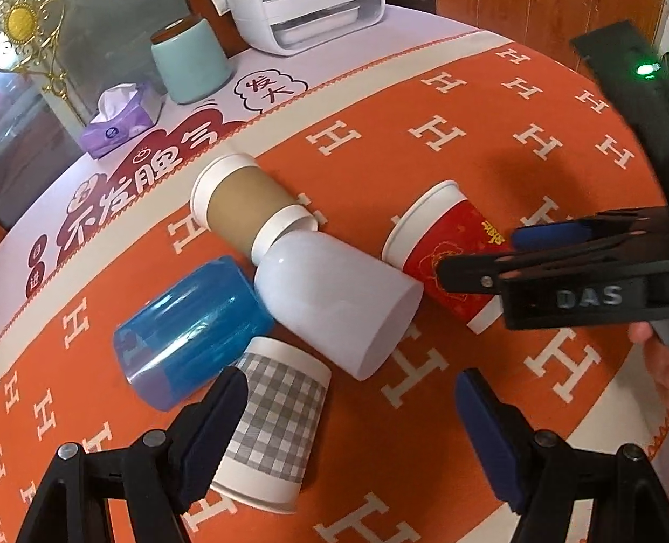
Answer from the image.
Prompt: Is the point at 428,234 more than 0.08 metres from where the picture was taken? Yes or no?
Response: yes

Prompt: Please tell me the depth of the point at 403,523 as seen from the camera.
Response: 0.154 metres

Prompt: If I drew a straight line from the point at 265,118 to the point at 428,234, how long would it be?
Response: 0.295 metres

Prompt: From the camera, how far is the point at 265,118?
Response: 0.376 metres

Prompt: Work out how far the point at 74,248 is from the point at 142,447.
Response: 0.414 metres

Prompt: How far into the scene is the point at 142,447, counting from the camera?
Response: 0.068 metres

